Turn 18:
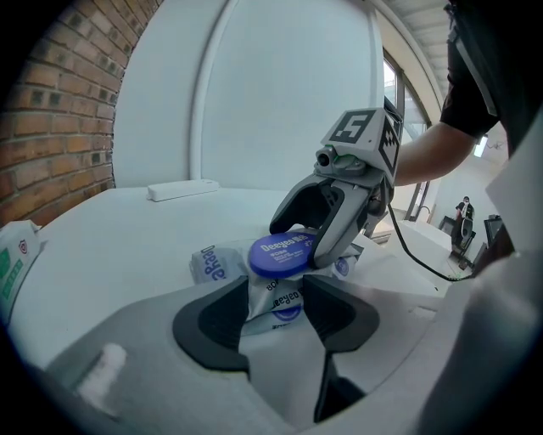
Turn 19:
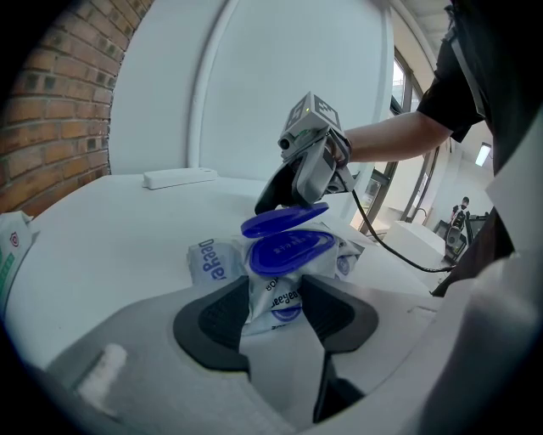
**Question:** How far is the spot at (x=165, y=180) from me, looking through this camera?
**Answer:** ~11 in

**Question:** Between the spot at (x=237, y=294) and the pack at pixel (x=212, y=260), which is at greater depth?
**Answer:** the pack at pixel (x=212, y=260)

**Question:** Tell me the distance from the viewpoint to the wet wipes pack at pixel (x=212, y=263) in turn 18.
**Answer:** ~4 in

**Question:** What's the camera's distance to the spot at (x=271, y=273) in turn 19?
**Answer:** ~4 in

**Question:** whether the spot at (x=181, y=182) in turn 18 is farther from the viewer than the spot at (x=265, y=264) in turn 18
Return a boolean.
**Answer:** true

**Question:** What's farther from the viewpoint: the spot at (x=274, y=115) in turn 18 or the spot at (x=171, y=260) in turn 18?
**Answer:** the spot at (x=274, y=115) in turn 18

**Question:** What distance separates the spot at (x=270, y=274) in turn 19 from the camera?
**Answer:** ~4 in

